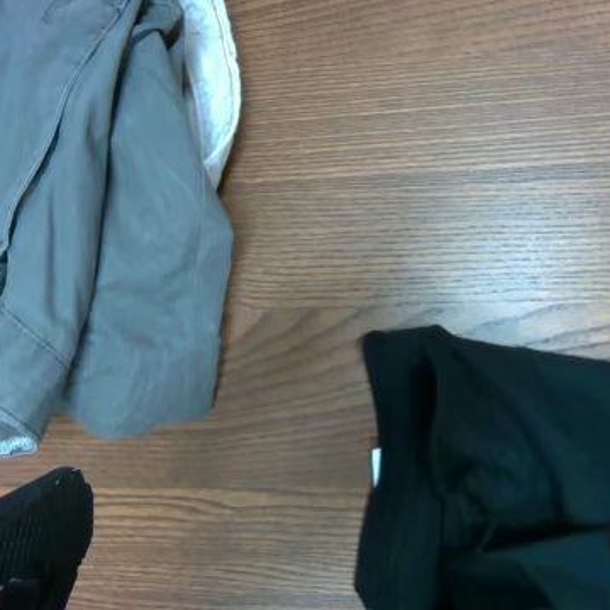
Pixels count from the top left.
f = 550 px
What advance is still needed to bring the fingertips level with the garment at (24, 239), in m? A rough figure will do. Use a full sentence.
Along the tool axis, the garment at (24, 239) sits beyond the tool tip by 0.19 m.
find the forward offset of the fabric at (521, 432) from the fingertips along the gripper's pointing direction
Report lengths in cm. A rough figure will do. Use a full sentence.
Only counting the approach direction, the fabric at (521, 432) is forward of the fingertip plane by 20 cm.
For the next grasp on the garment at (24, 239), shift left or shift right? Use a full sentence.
Measured against the claw, the garment at (24, 239) lies left.
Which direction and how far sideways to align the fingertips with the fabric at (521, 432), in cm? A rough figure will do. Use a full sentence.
To line the gripper up with the fabric at (521, 432), it needs to move 10 cm right.
